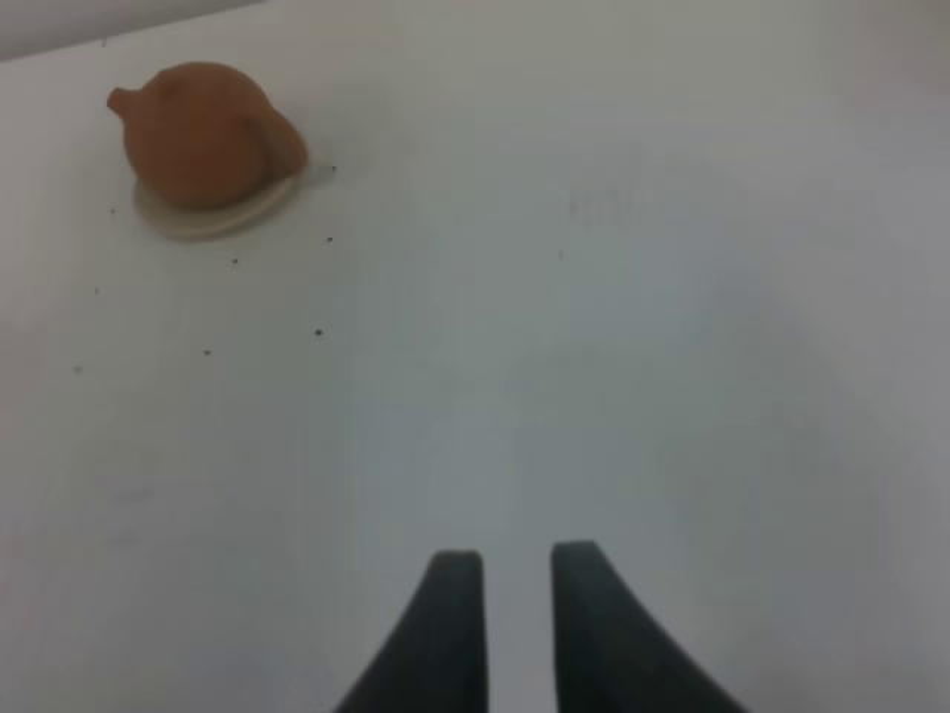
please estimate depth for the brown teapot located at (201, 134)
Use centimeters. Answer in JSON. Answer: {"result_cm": 50.4}
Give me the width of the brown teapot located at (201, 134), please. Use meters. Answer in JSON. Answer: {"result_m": 0.086}
